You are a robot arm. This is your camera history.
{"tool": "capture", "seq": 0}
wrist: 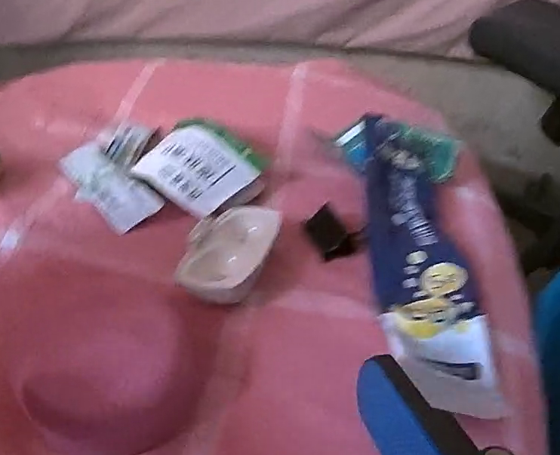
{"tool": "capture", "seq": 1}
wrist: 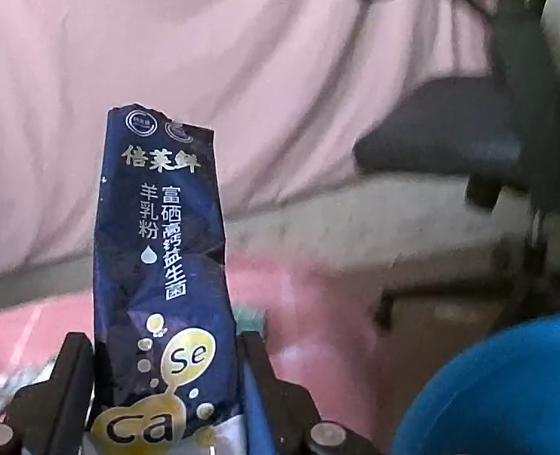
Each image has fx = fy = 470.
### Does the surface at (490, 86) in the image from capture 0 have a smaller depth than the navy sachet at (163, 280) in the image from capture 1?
Nope.

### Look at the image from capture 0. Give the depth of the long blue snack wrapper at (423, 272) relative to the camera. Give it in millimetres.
~165 mm.

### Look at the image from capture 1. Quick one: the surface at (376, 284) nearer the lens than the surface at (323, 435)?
Nope.

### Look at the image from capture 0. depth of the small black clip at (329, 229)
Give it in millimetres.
~192 mm.

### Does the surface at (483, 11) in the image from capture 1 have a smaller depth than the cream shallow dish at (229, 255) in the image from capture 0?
Nope.

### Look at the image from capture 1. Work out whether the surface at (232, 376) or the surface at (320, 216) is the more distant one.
The surface at (320, 216).

